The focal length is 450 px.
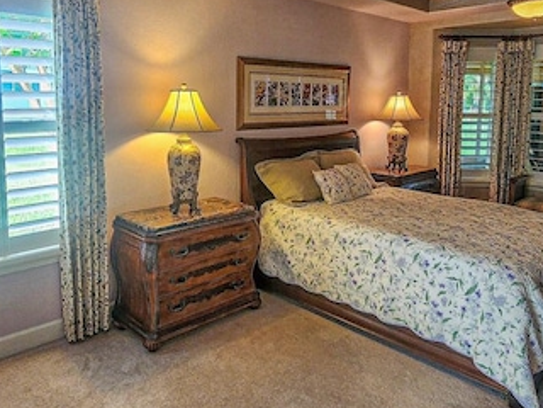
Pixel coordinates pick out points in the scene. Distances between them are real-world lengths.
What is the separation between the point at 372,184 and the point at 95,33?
2.67m

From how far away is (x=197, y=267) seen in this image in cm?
298

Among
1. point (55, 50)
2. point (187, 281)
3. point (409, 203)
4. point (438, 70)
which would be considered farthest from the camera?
point (438, 70)

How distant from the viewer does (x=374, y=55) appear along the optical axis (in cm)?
490

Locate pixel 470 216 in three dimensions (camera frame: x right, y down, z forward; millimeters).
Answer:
(1406, 57, 3439)

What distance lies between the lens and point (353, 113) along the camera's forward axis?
4.82 m

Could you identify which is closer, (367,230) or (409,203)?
(367,230)

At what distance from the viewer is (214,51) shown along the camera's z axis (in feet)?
11.1

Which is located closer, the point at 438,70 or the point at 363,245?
the point at 363,245

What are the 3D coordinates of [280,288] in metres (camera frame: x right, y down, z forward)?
(0.05, 0.62, 3.68)

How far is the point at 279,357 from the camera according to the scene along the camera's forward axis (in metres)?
2.87

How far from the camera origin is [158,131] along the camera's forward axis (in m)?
2.98

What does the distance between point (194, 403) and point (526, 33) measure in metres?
5.24

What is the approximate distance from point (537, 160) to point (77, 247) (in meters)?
5.27

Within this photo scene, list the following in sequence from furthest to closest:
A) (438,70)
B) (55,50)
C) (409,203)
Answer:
1. (438,70)
2. (409,203)
3. (55,50)

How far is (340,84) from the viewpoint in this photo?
4.54m

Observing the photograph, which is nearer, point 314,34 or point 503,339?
point 503,339

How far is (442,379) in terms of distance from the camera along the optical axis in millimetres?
2774

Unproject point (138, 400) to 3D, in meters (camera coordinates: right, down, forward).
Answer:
(-0.70, 0.98, 2.43)

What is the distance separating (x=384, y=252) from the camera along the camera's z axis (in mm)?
2925

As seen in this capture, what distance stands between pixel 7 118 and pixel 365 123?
3646 mm

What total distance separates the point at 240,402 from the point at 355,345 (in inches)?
35.9

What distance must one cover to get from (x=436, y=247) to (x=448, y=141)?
302cm
